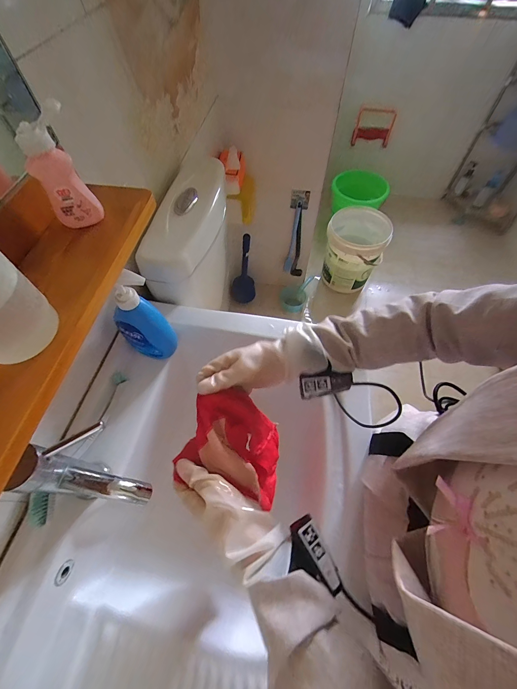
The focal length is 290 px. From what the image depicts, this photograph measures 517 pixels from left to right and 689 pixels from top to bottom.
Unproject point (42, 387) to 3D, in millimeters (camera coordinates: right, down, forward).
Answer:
(-202, 40, 268)

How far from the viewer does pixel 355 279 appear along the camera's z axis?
1655 mm

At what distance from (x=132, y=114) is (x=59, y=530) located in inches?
29.54

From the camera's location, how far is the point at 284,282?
1.649m

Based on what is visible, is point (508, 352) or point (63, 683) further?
point (63, 683)

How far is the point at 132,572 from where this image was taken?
0.512 meters

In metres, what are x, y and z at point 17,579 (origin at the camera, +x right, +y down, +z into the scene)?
(-0.348, 0.340, 0.413)

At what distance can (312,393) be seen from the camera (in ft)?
1.255

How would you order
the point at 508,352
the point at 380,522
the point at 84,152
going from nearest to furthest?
the point at 508,352
the point at 380,522
the point at 84,152

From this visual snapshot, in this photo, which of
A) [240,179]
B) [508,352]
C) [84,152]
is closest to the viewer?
[508,352]

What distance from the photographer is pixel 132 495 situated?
1.213ft

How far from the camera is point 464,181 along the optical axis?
6.978ft

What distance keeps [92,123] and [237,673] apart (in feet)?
2.940

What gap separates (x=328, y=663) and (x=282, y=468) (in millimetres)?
635

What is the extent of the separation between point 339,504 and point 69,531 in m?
0.446

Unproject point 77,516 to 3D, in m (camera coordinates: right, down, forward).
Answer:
(-0.308, 0.293, 0.487)

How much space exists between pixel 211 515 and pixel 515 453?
27.2 cm

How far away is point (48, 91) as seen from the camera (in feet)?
1.505

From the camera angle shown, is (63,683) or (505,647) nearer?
(505,647)

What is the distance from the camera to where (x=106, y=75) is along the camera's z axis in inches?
18.71

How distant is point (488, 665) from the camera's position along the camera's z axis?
146mm

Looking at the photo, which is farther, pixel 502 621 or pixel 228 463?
pixel 228 463

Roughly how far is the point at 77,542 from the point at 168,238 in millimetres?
567
